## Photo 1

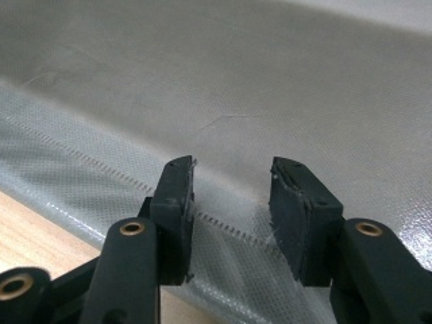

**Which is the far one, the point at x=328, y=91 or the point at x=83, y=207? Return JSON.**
{"value": "point at x=328, y=91"}

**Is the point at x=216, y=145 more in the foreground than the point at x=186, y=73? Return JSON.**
{"value": true}

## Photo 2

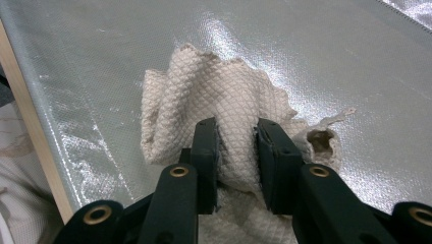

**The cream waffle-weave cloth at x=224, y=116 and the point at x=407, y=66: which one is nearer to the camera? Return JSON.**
{"value": "cream waffle-weave cloth at x=224, y=116"}

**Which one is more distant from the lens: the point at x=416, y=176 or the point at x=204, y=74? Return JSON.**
{"value": "point at x=416, y=176"}

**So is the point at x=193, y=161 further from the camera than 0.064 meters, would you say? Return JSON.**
{"value": true}

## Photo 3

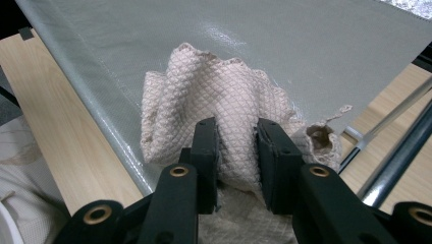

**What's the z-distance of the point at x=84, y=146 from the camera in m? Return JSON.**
{"value_m": 0.323}

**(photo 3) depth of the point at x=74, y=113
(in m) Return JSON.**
{"value_m": 0.356}

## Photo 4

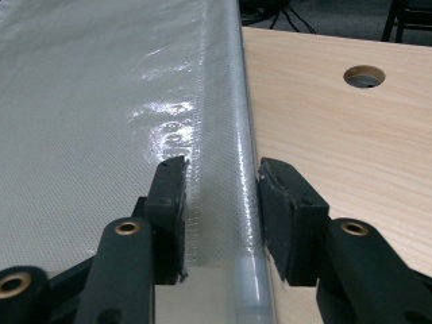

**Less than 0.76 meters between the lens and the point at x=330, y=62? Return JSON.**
{"value": true}

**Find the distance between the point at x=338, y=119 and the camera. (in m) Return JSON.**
{"value_m": 0.367}

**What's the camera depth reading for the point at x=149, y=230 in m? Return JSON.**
{"value_m": 0.067}

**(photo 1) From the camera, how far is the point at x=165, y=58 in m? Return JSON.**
{"value_m": 0.167}

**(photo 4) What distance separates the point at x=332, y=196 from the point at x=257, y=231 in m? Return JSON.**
{"value_m": 0.235}

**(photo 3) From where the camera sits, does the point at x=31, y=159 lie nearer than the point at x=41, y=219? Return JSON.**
{"value": false}

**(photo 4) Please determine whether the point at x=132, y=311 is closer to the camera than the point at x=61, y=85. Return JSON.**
{"value": true}

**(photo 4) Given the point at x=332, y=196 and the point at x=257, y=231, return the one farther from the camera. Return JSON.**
{"value": "point at x=332, y=196"}

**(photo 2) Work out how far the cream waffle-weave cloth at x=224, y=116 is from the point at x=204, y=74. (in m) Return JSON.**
{"value_m": 0.041}

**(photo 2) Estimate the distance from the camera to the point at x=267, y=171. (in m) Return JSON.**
{"value_m": 0.093}

